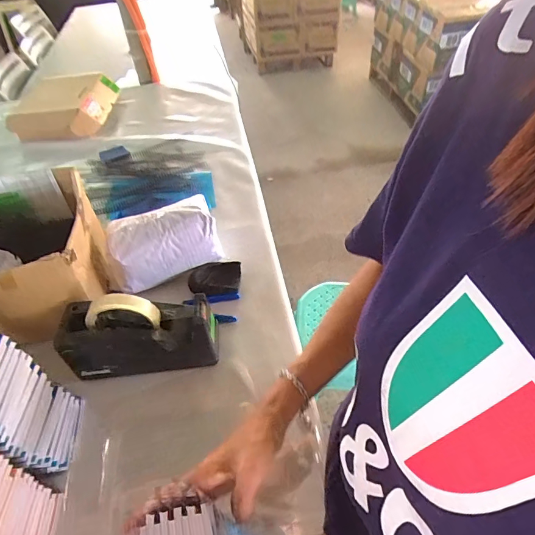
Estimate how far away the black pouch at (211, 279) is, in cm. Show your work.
Edge pixels: (187, 282), (241, 276)
True size ≈ 9.4 cm
Size in the image = √((241 - 187)² + (282 - 276)²) = 54 px
Focal length ≈ 380 px
Depth = focal length × true size / size in the image = 380 × 9.4 / 54 = 66.1 cm
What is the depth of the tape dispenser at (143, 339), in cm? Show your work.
Edge pixels: (53, 344), (218, 327)
True size ≈ 23.5 cm
Size in the image = √((218 - 53)² + (344 - 327)²) = 166 px
Depth = focal length × true size / size in the image = 380 × 23.5 / 166 = 53.8 cm
